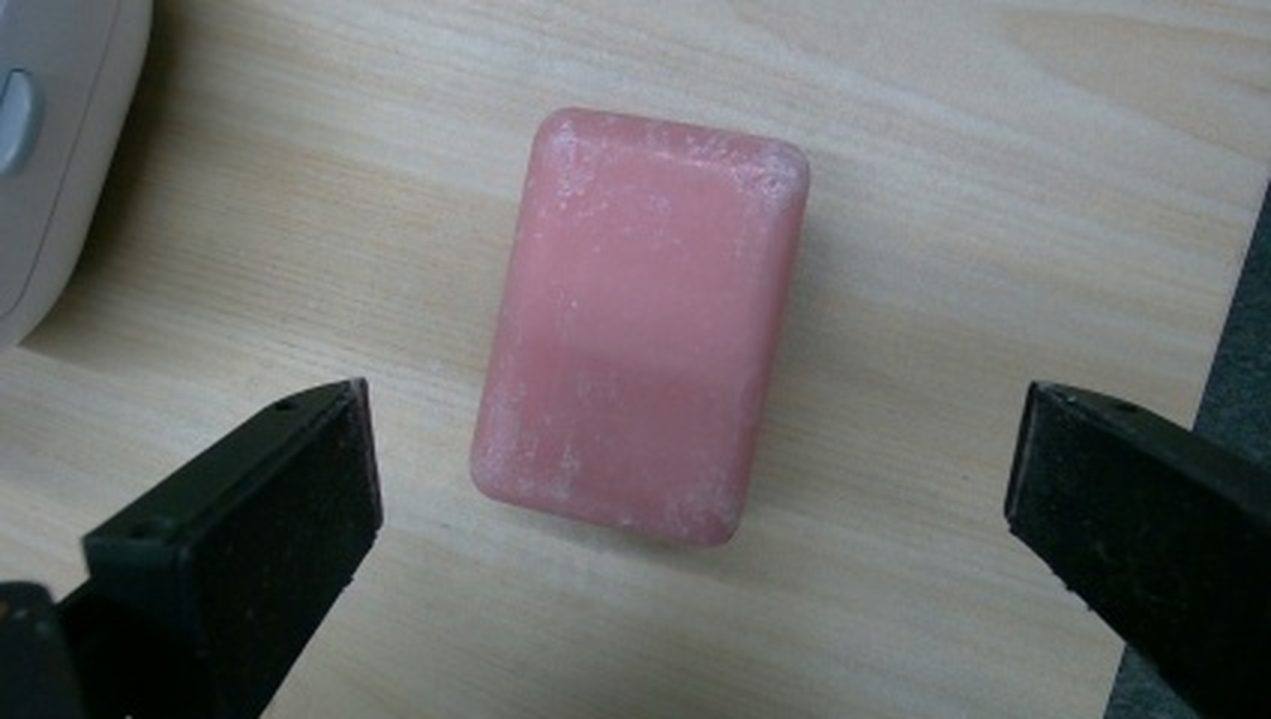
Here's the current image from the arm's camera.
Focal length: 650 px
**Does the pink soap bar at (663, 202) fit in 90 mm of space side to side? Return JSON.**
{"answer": true}

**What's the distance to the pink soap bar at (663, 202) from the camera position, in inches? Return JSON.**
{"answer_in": 4.6}

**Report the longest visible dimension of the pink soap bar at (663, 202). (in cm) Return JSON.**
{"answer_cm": 7.4}

